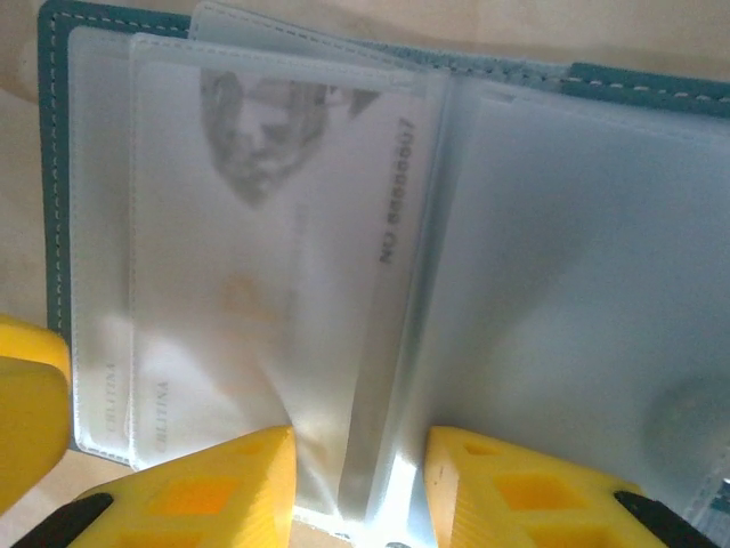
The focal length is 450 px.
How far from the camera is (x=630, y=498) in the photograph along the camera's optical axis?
6.2cm

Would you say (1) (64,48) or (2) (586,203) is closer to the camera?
(2) (586,203)

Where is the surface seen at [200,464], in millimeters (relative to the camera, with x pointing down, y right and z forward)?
(30, -27, 73)

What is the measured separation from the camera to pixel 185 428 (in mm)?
97

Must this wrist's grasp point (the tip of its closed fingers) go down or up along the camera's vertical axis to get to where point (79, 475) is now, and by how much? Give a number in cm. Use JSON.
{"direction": "down", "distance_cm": 1.9}

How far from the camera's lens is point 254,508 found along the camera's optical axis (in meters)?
0.062

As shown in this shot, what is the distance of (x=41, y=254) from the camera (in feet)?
0.367

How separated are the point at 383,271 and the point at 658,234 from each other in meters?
0.045

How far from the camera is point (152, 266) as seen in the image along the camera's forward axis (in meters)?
0.090

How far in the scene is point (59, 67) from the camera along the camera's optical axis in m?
0.095

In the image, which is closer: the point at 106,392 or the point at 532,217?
the point at 532,217

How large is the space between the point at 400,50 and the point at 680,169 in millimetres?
50

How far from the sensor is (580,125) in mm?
69

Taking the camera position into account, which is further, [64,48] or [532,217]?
[64,48]

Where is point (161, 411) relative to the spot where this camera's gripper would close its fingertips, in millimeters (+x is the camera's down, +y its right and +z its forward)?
(-6, -45, 4)

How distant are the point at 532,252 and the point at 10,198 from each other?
4.84 inches

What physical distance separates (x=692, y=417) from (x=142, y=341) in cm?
10.6

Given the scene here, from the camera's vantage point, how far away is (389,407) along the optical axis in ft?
0.279

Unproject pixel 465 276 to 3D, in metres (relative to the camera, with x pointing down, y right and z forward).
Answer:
(0.000, 0.017, 0.076)

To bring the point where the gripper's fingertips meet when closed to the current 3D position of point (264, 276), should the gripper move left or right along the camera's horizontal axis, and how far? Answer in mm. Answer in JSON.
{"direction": "left", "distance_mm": 19}

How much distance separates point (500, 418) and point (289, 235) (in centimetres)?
5.0

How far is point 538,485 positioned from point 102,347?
0.094 metres

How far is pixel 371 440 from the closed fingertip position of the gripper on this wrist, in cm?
0.7

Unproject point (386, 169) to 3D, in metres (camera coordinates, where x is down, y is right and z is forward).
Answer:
(-0.018, 0.003, 0.074)

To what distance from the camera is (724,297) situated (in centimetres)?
7.2
